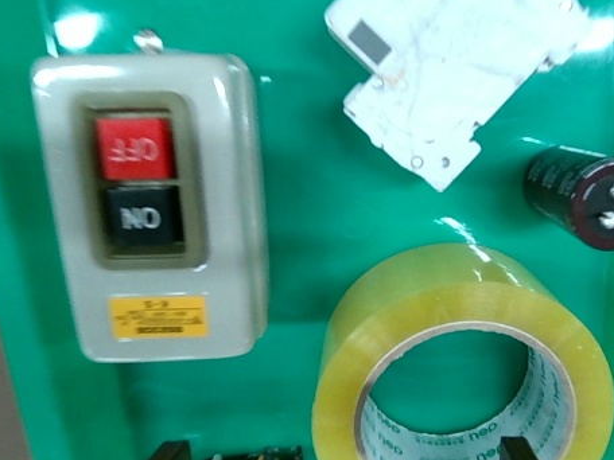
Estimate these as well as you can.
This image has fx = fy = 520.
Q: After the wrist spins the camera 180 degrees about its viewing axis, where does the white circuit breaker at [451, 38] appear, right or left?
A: left
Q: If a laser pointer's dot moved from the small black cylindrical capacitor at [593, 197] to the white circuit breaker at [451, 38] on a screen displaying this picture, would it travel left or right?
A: left
